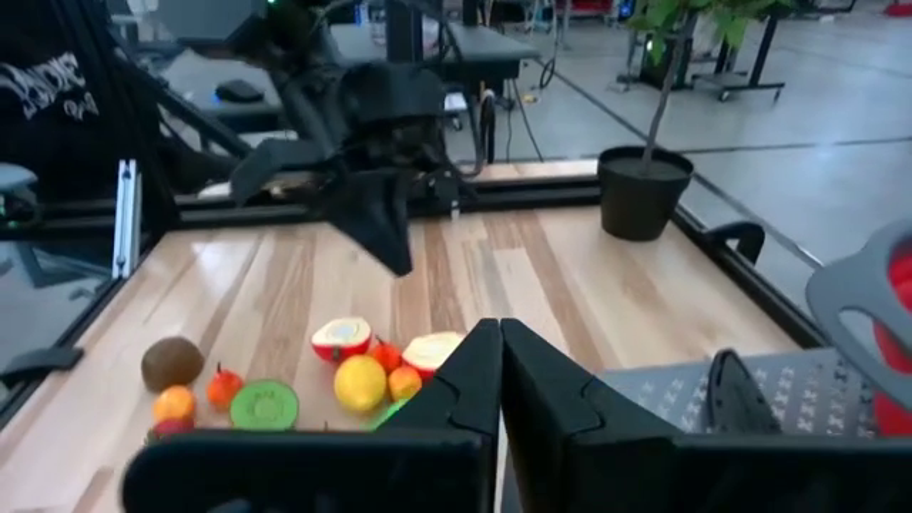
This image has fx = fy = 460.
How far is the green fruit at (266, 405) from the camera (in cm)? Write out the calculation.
Real size ≈ 5.0 cm
Opposite edges: (231, 405), (298, 405)
Size in pixels = 298 − 231 = 67 px
Depth = focal length × real size ÷ size in pixels = 460 × 5.0 ÷ 67 = 34.3 cm
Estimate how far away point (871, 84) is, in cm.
471.9
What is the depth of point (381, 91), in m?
0.305
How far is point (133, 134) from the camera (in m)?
0.579
